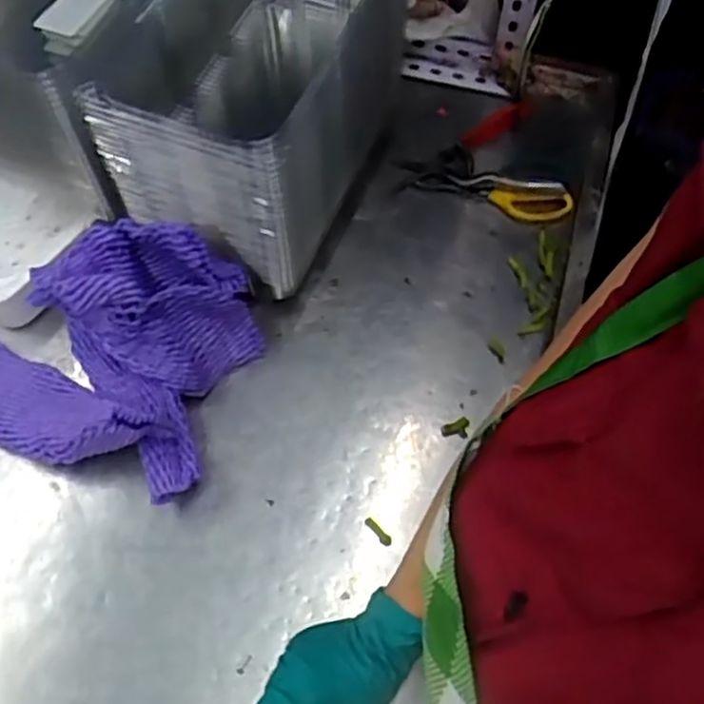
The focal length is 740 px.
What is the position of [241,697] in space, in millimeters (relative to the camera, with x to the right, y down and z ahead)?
(-83, 258, 550)

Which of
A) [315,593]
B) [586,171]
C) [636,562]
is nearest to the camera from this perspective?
[636,562]

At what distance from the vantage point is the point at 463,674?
0.28 m

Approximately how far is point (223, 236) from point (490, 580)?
388 mm

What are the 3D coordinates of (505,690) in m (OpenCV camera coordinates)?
(0.055, 0.121, 0.264)

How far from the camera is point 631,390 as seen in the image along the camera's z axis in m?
0.26

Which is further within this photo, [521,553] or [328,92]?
[328,92]

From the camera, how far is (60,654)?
565 mm

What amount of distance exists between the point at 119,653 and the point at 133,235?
12.93 inches

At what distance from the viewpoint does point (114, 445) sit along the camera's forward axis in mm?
575

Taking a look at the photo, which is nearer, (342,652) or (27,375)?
(342,652)

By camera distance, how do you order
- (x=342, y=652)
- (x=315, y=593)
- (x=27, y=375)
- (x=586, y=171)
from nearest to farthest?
(x=342, y=652)
(x=315, y=593)
(x=27, y=375)
(x=586, y=171)

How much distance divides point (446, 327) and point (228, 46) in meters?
0.32

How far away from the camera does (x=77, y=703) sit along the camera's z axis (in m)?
0.55

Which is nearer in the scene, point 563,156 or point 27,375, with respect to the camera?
point 27,375

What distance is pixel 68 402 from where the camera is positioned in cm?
62.5

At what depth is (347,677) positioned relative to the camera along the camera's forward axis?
1.667ft

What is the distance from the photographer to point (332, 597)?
1.925 feet

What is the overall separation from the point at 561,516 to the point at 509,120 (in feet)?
2.08

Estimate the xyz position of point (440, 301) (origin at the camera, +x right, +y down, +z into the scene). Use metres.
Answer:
(0.086, -0.049, 0.713)

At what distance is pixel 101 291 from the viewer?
54.9 cm

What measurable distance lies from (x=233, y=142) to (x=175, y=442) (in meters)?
0.25

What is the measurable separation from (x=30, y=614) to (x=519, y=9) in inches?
28.80
